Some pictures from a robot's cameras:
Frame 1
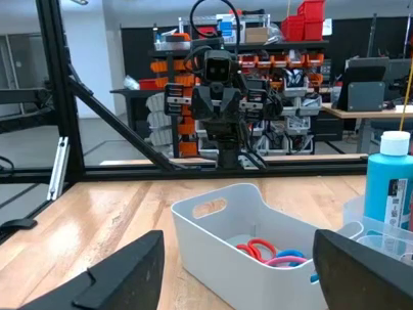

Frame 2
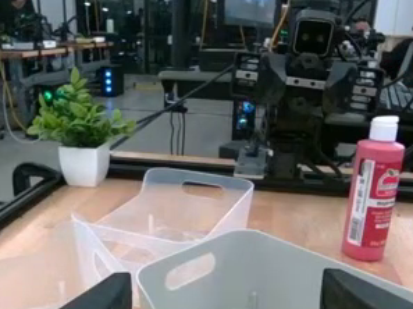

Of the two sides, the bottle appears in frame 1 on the right.
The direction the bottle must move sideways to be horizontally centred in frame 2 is left.
